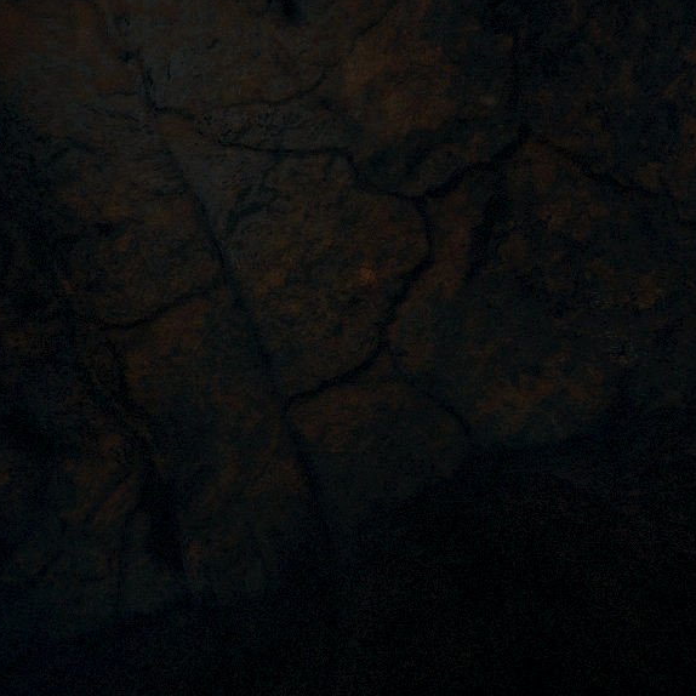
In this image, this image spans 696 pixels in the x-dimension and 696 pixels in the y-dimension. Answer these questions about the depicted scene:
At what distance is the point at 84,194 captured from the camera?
10.8ft

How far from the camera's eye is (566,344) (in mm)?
3532

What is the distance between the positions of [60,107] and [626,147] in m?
4.97

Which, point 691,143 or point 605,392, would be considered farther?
point 691,143

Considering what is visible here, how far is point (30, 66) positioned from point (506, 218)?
4034 millimetres

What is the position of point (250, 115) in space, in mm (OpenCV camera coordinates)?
(-826, -1950, 3296)

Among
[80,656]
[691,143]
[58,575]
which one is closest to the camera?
[80,656]

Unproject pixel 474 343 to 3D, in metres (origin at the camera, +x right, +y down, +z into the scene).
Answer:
(1.17, -0.03, 3.62)

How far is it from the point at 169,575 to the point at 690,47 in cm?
673

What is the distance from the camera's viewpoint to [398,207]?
11.3ft

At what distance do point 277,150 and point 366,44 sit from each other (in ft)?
3.79

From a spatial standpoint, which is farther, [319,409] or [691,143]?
[691,143]

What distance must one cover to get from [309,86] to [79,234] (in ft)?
7.74

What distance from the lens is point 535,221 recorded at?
11.7ft

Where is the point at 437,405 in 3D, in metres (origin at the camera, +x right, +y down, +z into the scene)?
(0.76, 0.50, 3.33)

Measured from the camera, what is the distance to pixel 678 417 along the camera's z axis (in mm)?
2934

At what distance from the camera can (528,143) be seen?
3532 millimetres

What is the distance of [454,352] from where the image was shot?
3630 mm

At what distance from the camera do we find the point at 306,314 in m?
3.51

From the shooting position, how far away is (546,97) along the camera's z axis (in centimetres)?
354

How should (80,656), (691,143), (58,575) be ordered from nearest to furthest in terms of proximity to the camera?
(80,656) → (58,575) → (691,143)

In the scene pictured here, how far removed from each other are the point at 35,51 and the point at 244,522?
12.8 feet

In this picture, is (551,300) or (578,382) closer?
(578,382)
